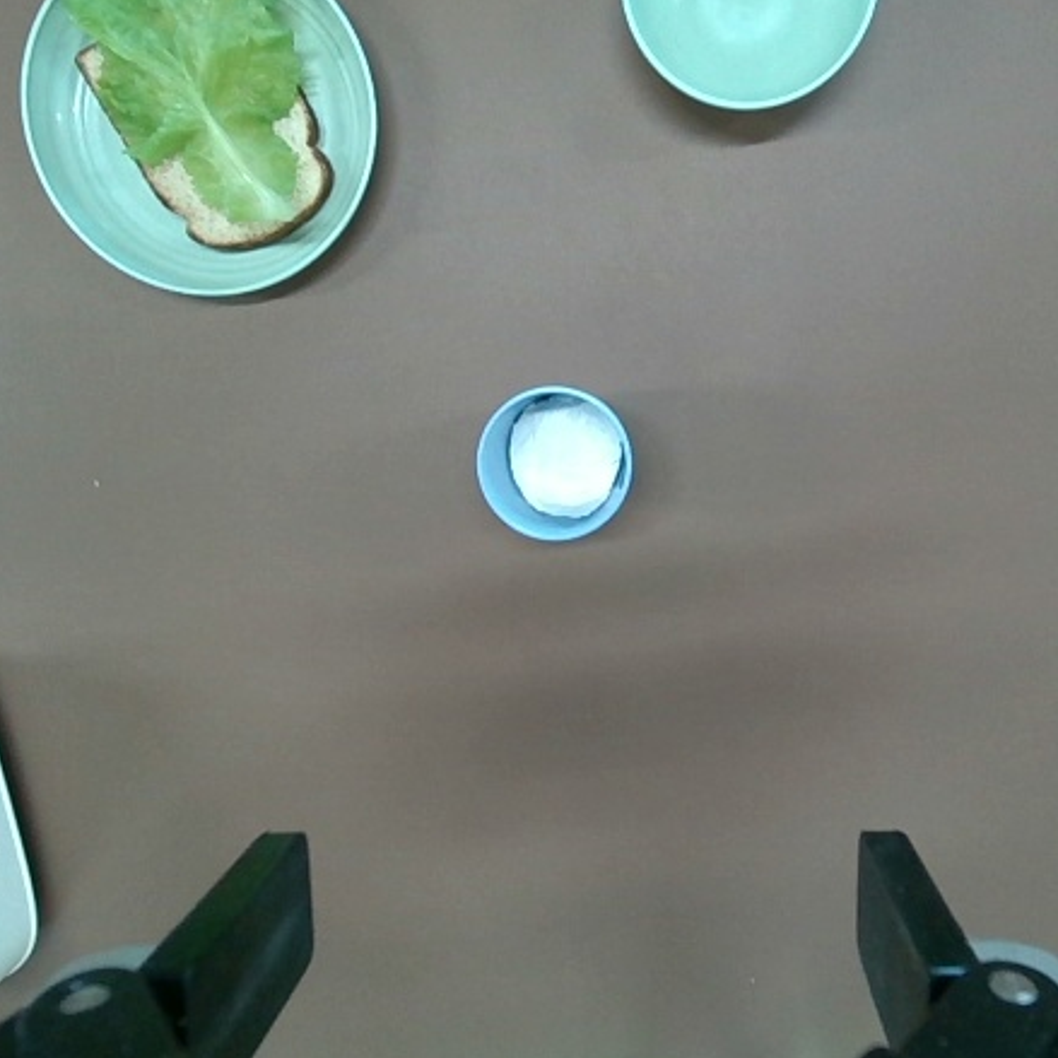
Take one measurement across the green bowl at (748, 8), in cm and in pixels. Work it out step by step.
Real size ~ 13.2 cm
Edges: (625, 12), (873, 12)
Apparent size = 873 - 625 = 248 px
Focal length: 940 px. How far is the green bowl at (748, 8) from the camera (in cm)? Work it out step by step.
Depth = focal length * real size / apparent size = 940 * 13.2 / 248 = 50.0 cm
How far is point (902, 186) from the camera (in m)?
0.549
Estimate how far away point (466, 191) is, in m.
0.550
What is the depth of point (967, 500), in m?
0.579
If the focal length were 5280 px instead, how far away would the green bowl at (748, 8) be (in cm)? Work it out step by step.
Depth = focal length * real size / apparent size = 5280 * 13.2 / 248 = 281.0 cm
